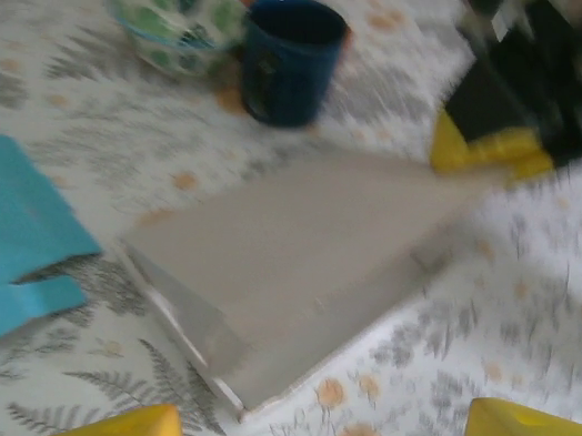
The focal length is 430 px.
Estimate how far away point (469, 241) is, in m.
0.386
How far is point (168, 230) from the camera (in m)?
0.246
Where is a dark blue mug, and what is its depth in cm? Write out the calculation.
Pixel: (295, 33)
Edges: (243, 57), (335, 66)
Span in pixels = √((335 - 243)² + (66 - 57)²) = 92 px
Real span ≈ 7.8 cm
Depth = focal length · real span / span in pixels = 430 · 7.8 / 92 = 36.5 cm
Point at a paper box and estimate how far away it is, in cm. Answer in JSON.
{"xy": [266, 275], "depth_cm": 20.4}
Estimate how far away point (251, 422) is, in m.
0.255
